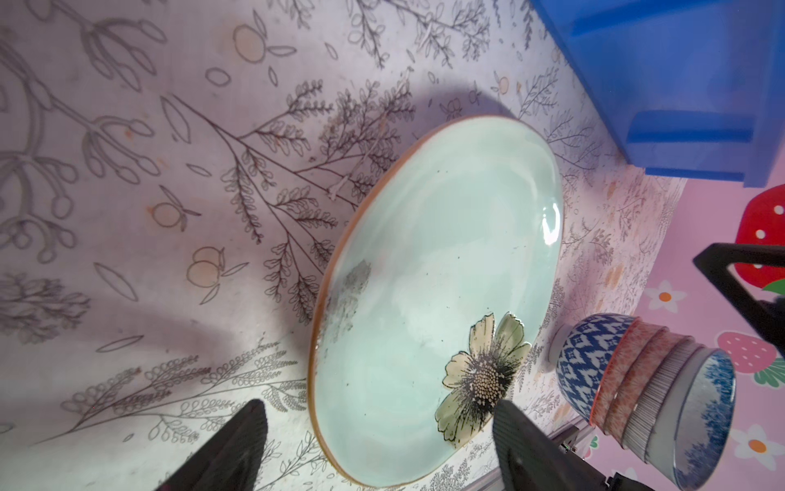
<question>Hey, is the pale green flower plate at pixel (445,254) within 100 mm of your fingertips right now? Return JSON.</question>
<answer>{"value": true}</answer>
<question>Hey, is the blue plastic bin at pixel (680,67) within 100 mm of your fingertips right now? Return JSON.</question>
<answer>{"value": false}</answer>
